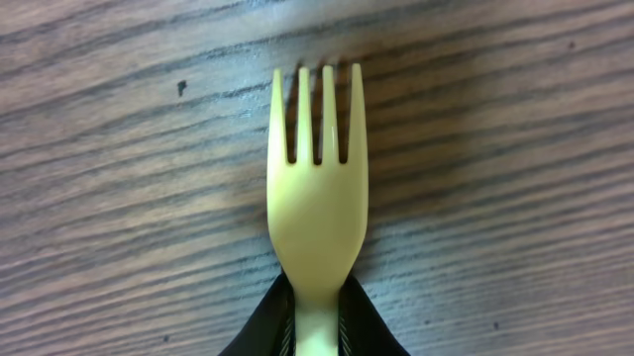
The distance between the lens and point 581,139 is 0.08 m.
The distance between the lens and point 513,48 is 0.07 m.
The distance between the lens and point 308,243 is 0.08 m.
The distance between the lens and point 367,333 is 0.06 m.
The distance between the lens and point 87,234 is 0.09 m.
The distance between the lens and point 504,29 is 0.07 m.
